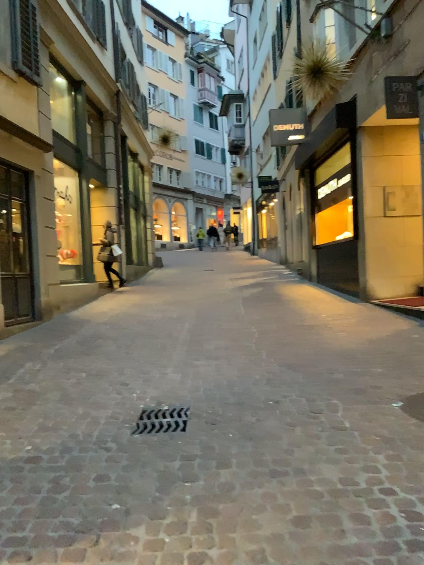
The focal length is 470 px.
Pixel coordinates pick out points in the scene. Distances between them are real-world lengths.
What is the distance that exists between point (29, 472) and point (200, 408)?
1.27 metres

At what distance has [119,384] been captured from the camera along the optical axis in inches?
160

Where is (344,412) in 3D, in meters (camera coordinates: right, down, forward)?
(0.92, 0.94, 3.23)

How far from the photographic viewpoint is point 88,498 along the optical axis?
2311 millimetres

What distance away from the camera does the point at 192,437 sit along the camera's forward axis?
9.75 feet

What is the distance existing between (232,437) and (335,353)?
2.08 meters

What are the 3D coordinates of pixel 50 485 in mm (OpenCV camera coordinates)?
(-833, 1088, 2445)

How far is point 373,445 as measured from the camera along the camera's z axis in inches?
108

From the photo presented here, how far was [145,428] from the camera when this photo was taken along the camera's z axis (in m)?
3.13

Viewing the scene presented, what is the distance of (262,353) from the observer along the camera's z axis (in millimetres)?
4875

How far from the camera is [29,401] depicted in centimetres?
372

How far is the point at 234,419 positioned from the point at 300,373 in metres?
1.14

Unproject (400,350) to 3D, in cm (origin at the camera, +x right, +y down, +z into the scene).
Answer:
(183, 73, 457)

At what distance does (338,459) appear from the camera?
2598mm

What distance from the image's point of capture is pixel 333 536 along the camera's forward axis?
6.43 feet

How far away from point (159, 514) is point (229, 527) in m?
0.34
